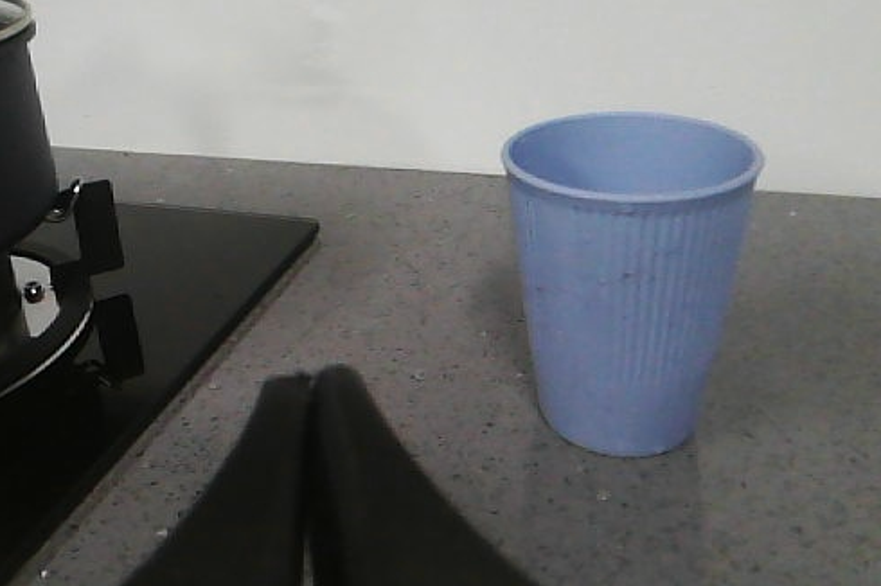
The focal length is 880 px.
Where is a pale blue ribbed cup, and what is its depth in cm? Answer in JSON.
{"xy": [630, 202], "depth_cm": 26.1}
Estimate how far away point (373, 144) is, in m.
0.603
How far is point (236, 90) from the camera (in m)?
0.626
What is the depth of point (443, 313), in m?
0.422
